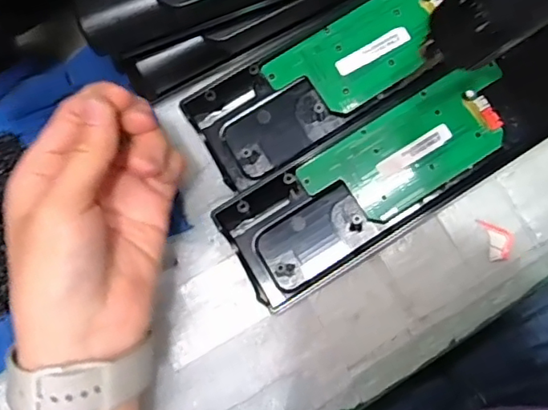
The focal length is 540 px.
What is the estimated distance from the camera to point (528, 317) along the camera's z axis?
491 mm

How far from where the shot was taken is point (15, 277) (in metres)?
0.25

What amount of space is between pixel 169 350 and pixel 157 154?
0.12 meters

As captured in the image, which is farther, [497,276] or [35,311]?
[497,276]

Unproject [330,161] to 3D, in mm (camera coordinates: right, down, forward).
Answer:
(35, -26, 318)

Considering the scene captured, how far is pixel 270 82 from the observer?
333mm

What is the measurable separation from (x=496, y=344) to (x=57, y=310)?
407 millimetres

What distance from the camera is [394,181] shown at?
312mm

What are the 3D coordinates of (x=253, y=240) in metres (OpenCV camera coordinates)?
(-0.010, 0.020, 0.327)

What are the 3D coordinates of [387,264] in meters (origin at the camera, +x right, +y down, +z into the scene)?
(0.068, 0.035, 0.317)

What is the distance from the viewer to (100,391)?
253 mm

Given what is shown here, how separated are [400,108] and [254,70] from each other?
91mm

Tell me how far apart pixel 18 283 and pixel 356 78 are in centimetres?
20.8

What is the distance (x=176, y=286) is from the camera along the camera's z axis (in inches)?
13.10

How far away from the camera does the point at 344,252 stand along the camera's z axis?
0.32 m

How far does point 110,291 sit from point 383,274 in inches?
5.92

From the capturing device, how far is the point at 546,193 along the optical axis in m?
0.31

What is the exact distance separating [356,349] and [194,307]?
0.10 metres

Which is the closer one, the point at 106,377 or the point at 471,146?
the point at 106,377

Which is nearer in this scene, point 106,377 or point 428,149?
point 106,377

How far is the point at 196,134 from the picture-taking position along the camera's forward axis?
1.113 ft
